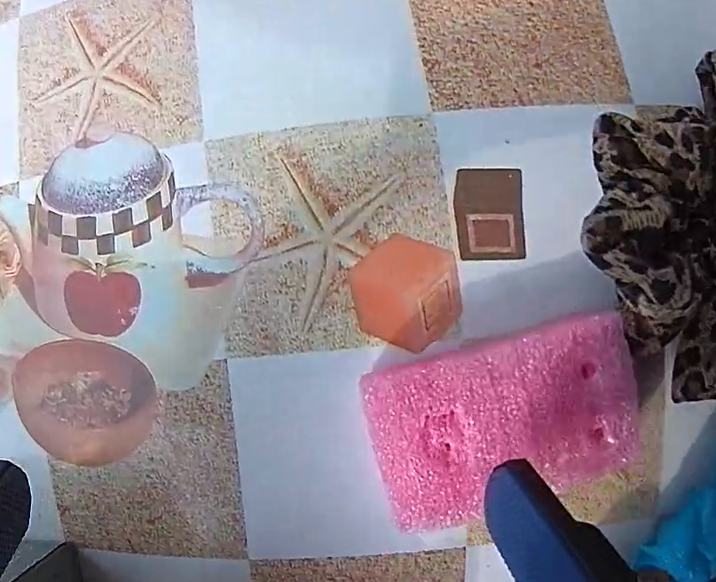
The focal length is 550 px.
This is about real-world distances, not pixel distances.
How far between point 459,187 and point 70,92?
11.5 centimetres

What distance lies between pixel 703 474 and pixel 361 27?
0.16 meters

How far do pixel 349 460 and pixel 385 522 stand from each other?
0.82 inches

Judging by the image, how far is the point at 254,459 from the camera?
0.14 m

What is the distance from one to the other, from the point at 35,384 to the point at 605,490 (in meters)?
0.17

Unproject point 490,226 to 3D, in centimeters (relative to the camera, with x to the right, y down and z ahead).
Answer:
(3.4, -1.6, 13.5)

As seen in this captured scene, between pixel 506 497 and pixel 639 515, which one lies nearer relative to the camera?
pixel 506 497

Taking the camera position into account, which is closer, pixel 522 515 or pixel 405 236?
pixel 522 515

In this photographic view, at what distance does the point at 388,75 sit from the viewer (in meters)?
0.13

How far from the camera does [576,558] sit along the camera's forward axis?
76mm

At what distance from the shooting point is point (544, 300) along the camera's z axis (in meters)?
0.14

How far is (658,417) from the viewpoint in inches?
5.26

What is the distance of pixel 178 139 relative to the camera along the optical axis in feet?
0.45

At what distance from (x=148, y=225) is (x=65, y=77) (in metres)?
0.06

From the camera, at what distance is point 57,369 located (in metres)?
0.14

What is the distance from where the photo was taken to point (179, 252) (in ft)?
0.46

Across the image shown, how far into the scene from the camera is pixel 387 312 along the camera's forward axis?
0.449 ft

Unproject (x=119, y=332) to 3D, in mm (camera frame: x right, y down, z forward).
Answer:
(-66, 11, 141)

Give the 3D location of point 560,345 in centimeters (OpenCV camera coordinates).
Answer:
(5.2, 1.3, 13.2)

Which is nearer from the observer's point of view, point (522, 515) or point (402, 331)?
point (522, 515)

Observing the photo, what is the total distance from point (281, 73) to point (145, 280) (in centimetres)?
6.7
